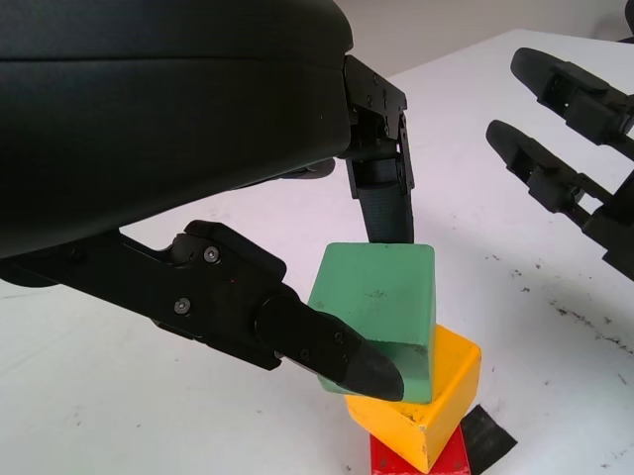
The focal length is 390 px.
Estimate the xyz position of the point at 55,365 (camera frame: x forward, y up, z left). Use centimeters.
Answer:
(31.6, -10.8, 21.4)

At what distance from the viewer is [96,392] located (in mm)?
290

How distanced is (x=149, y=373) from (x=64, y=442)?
2.62 inches

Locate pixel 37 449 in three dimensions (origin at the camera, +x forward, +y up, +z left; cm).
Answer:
(26.7, -15.0, 19.3)

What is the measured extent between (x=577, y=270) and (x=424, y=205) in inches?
5.49

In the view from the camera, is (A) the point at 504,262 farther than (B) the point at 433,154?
No

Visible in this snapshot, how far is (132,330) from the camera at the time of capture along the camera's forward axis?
1.071ft

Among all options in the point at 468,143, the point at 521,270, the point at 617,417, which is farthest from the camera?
the point at 468,143

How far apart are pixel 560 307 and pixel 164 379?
29.5 centimetres

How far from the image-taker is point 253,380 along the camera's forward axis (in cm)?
27.2

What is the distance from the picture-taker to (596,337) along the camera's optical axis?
25.9cm

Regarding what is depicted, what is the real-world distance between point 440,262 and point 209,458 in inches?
8.92

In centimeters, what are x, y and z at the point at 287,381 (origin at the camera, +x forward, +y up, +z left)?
(26.7, -10.2, 2.0)

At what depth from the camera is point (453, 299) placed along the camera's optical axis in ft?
0.996

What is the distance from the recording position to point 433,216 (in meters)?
0.370

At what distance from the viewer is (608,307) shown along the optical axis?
0.893 ft

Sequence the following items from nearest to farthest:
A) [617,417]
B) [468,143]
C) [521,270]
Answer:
[617,417]
[521,270]
[468,143]

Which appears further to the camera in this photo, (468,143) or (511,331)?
(468,143)

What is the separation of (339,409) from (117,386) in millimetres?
170

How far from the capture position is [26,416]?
28.8 cm

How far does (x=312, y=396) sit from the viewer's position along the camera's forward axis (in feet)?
0.848

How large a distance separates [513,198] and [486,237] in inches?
2.27
